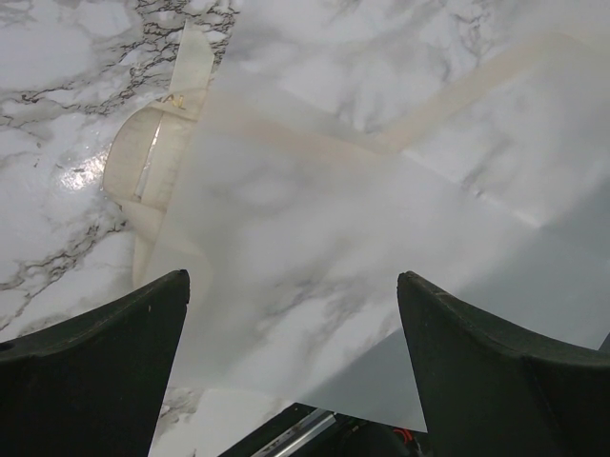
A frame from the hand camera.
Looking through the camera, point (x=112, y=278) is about 0.286 meters away.
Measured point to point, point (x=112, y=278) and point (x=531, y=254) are 0.428 meters apart.
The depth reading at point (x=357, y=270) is 0.354 meters.
